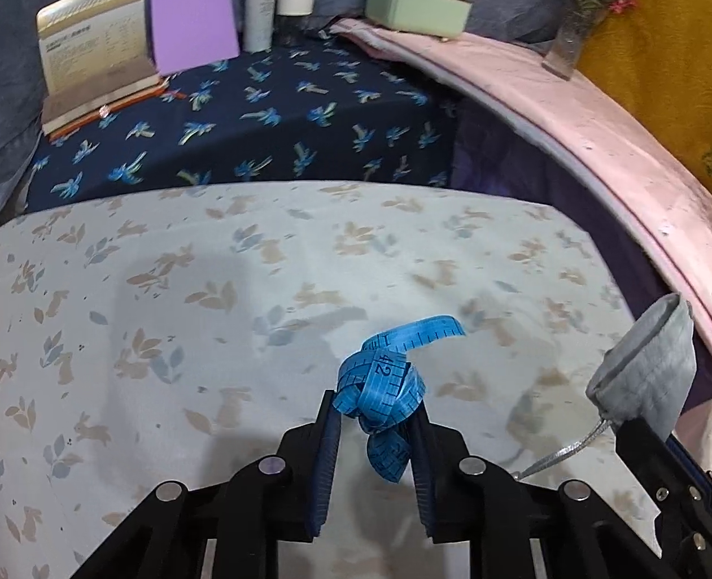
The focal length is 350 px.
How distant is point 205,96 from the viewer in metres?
0.42

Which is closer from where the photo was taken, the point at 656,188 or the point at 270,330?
the point at 270,330

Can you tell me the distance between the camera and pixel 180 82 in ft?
1.48

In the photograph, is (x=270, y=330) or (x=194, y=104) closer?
(x=270, y=330)

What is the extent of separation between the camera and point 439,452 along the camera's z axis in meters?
0.08

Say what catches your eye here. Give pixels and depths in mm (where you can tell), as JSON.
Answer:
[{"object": "pouch", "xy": [647, 371], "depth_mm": 97}, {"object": "book stand", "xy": [93, 44]}, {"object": "floral tablecloth", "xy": [144, 293], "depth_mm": 199}, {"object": "bundled blue measuring tape", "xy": [384, 380], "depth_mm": 101}, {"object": "purple board", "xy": [192, 19]}]

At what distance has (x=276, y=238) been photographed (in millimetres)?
237

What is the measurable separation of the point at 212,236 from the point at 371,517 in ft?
0.67

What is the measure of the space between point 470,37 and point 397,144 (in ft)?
1.43

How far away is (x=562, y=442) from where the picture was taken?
0.569ft

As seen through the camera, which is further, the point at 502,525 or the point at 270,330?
the point at 270,330

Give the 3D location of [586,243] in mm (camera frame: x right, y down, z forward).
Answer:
(238, -52, 301)

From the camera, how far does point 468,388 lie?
18.9 centimetres

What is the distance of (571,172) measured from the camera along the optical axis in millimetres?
362

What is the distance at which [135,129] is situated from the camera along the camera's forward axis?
0.36 metres

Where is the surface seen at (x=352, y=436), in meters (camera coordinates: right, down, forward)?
(-0.002, 0.075, 0.166)

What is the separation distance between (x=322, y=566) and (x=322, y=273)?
17.1cm

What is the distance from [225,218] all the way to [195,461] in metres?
0.17
